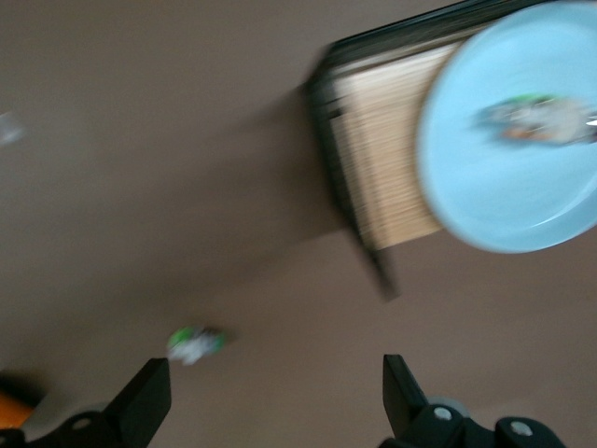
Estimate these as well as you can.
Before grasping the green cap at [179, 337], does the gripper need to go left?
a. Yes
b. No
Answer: a. Yes
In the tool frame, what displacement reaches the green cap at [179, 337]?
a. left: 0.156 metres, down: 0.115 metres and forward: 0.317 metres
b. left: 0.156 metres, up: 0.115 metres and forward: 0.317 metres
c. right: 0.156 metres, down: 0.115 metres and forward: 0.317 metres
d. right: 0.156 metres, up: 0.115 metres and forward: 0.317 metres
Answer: a. left: 0.156 metres, down: 0.115 metres and forward: 0.317 metres
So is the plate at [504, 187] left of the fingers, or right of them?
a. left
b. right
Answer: b. right
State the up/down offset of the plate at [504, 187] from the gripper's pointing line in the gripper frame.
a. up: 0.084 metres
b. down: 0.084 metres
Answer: a. up: 0.084 metres
